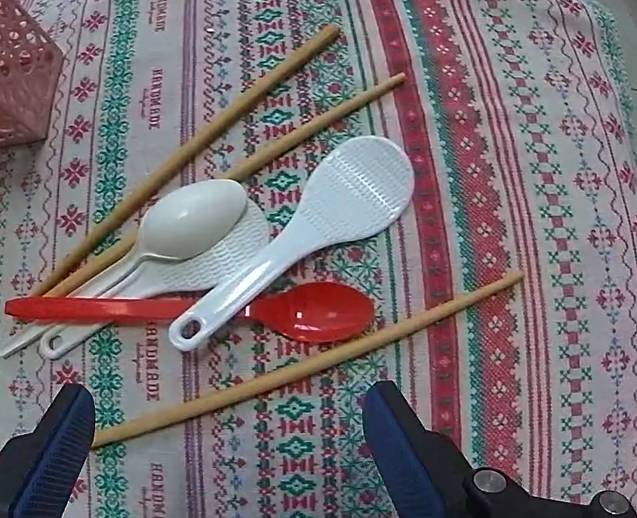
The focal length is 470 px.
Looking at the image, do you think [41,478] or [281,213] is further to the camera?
[281,213]

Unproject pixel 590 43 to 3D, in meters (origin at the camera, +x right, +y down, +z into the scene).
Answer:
(0.179, -0.133, 0.235)

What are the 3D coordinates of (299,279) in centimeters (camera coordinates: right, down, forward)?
(-0.9, 1.0, 21.6)

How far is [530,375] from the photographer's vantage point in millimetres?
199

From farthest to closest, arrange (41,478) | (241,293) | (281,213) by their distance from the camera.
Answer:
1. (281,213)
2. (241,293)
3. (41,478)

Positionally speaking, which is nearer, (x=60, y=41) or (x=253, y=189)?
(x=253, y=189)

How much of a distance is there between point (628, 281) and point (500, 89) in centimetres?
12.1

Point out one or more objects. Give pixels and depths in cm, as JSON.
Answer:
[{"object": "red spoon", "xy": [311, 312], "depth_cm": 20.7}, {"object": "white rice paddle", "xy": [319, 213], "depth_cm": 21.7}]

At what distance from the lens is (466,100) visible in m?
0.230

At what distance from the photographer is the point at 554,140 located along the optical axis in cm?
22.3

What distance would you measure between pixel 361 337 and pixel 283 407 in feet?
0.154

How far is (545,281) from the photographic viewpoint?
20.8cm

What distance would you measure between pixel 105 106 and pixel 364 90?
0.149 metres

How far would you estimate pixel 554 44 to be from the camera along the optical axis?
234mm

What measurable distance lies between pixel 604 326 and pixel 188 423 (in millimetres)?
210

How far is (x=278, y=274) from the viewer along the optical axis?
0.679ft

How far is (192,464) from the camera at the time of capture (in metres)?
0.198

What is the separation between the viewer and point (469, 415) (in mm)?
198
